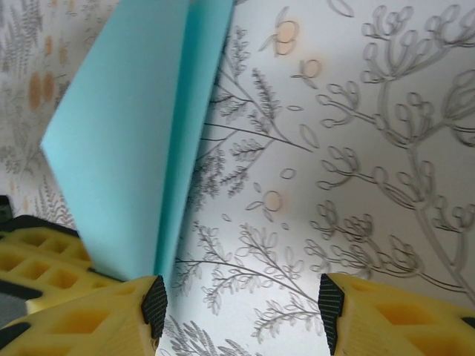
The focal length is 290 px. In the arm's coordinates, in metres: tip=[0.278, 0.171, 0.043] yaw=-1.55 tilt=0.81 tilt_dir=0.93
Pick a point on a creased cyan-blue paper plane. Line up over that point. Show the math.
Creased cyan-blue paper plane: pixel (208, 16)
Going straight down, the gripper lands at: (292, 265)
Error right in the picture: about -0.037 m
Error up in the picture: about 0.114 m
Picture right, in the arm's axes = (cos(yaw), sin(yaw)) = (cos(-1.55), sin(-1.55)) = (0.021, -1.000)
Picture up, in the arm's axes = (-sin(yaw), cos(yaw)) = (1.000, 0.021)
Move = error right * picture right + error up * picture up = -0.037 * (0.021, -1.000) + 0.114 * (1.000, 0.021) = (0.113, 0.039) m
Target = tip + move = (0.278, 0.171) + (0.113, 0.039) = (0.391, 0.210) m
Length of the move = sqrt(0.113^2 + 0.039^2) = 0.120 m
Lined up before moving (within 0.02 m)? 0.120 >= 0.02, so no
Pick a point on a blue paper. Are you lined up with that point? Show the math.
Blue paper: pixel (106, 140)
Going straight down, the gripper lands at: (292, 265)
Error right in the picture: about -0.056 m
Error up in the picture: about 0.052 m
Picture right, in the arm's axes = (cos(yaw), sin(yaw)) = (cos(-1.55), sin(-1.55)) = (0.021, -1.000)
Picture up, in the arm's axes = (-sin(yaw), cos(yaw)) = (1.000, 0.021)
Move = error right * picture right + error up * picture up = -0.056 * (0.021, -1.000) + 0.052 * (1.000, 0.021) = (0.051, 0.057) m
Target = tip + move = (0.278, 0.171) + (0.051, 0.057) = (0.329, 0.228) m
Length of the move = sqrt(0.051^2 + 0.057^2) = 0.076 m
Lined up (within 0.02 m)? 0.076 >= 0.02, so no
